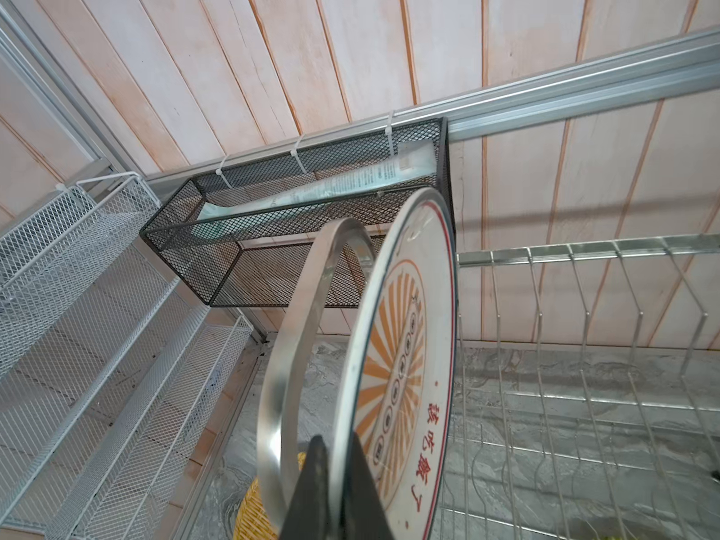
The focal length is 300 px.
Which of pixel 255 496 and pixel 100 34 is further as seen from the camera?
pixel 255 496

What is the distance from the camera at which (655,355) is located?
18.40 inches

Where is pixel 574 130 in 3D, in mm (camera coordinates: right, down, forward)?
(213, -130, 328)

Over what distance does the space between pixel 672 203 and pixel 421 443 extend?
0.380m

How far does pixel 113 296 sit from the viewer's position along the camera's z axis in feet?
1.385

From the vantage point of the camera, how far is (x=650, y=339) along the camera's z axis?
486mm

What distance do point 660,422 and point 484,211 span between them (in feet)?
1.092

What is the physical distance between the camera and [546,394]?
464 mm

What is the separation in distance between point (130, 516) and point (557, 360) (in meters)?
0.623

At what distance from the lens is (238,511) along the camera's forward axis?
1.503 ft

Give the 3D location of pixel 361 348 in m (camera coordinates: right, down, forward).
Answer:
(0.000, 0.020, 0.082)

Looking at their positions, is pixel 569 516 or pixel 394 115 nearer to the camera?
pixel 394 115

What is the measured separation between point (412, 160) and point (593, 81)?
15.1cm

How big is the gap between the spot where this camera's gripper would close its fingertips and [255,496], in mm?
480

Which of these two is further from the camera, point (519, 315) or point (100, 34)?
point (519, 315)

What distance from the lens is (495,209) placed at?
400 mm

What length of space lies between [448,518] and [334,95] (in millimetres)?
506

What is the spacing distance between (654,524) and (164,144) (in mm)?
740

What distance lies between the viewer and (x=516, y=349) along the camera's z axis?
52.0cm

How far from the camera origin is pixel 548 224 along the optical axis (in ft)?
1.311

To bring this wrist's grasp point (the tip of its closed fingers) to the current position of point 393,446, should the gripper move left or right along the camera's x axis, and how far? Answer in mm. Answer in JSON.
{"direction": "right", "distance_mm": 25}

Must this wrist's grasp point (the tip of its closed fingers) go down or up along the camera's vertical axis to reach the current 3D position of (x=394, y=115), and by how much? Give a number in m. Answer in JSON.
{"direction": "up", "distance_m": 0.199}

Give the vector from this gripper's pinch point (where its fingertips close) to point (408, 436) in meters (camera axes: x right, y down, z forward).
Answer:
(0.036, 0.033, 0.076)

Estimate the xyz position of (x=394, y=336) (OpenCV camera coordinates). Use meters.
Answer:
(0.016, 0.030, 0.146)

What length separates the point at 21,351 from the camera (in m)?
0.237

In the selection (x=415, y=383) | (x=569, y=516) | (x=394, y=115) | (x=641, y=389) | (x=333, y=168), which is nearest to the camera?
(x=415, y=383)

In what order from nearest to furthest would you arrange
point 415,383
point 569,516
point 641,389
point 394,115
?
point 415,383
point 394,115
point 569,516
point 641,389
